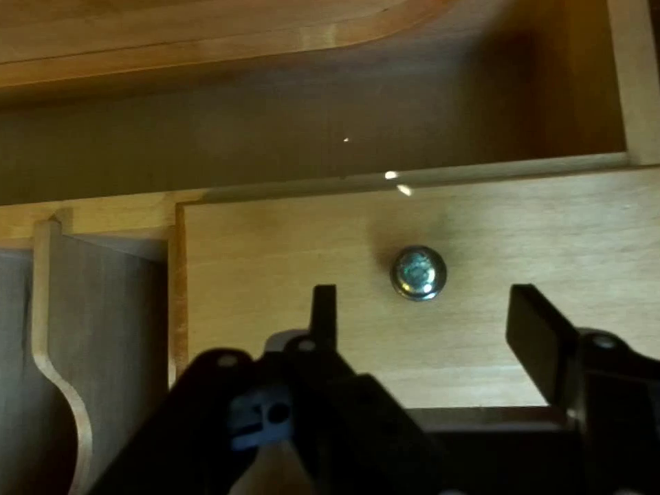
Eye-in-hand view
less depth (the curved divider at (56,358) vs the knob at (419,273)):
The knob
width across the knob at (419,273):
0.9 inches
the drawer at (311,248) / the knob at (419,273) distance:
1.9 inches
